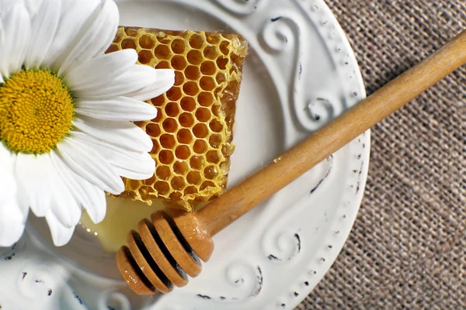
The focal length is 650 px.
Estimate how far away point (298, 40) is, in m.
0.261
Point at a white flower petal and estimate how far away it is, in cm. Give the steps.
Location: (122, 83)
Opposite edges: (74, 96), (156, 72)
Size in the image = √((156 − 74)² + (96 − 72)²) = 85 px
Real size ≈ 2.8 cm
Distance from the camera = focal length × real size / size in the image = 650 × 2.8 / 85 = 21.4 cm
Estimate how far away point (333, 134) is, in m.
0.256
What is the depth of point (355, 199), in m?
0.266
